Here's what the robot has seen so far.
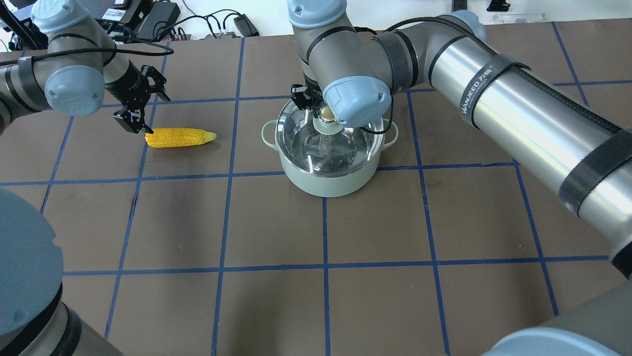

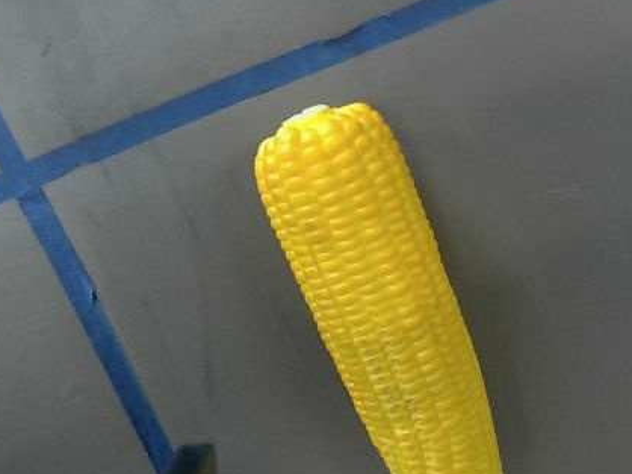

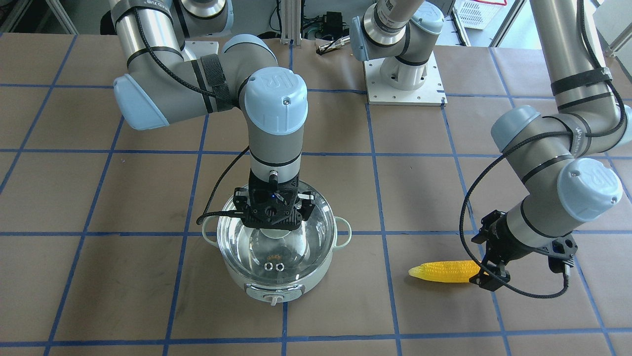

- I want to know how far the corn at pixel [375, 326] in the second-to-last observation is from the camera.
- Approx. 22.8 cm
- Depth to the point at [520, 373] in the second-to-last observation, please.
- Approx. 27.9 cm
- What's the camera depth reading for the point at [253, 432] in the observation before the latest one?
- Approx. 28.7 cm
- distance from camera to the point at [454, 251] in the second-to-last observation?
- Approx. 26.8 cm
